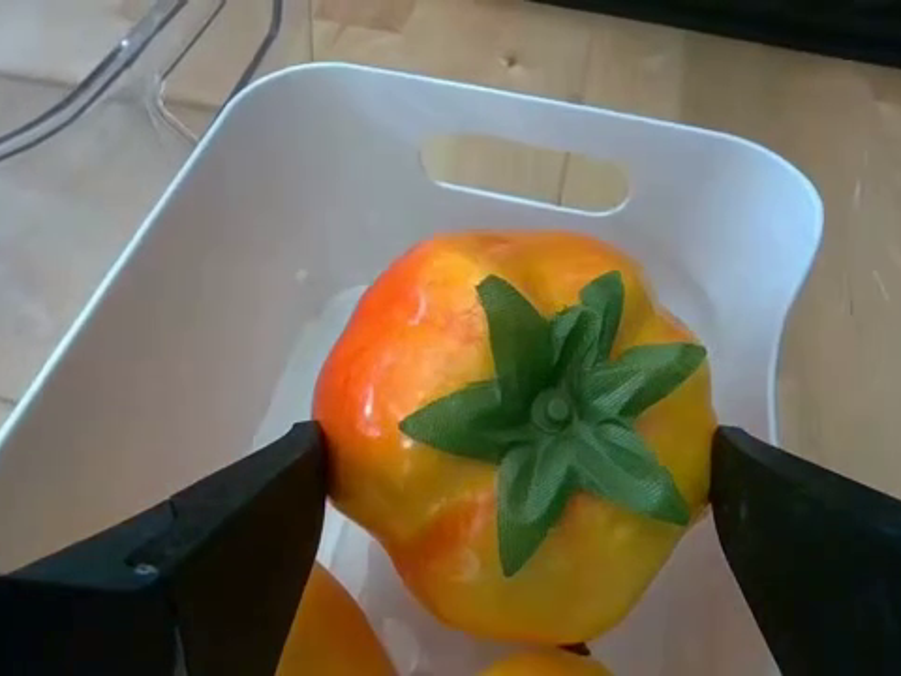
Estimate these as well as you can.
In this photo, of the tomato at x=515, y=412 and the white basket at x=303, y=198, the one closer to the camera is the tomato.
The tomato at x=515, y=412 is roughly 6.1 cm across.
